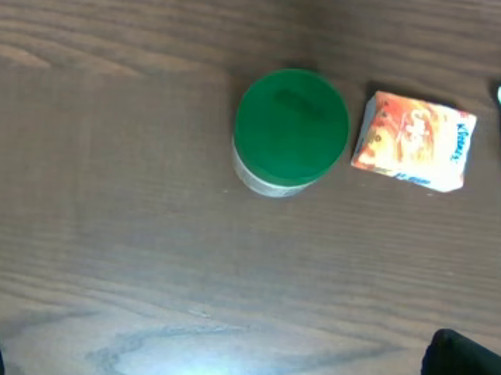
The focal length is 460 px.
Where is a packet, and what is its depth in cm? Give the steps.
Location: (411, 146)
Edges: (362, 127), (466, 155)
Apparent span = √((466 − 362)² + (155 − 127)²) = 108 px
Actual span ≈ 7.1 cm
Depth = focal length × actual span / apparent span = 460 × 7.1 / 108 = 30.2 cm
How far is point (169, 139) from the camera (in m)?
0.35
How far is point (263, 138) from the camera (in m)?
0.26
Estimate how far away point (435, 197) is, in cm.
33.6
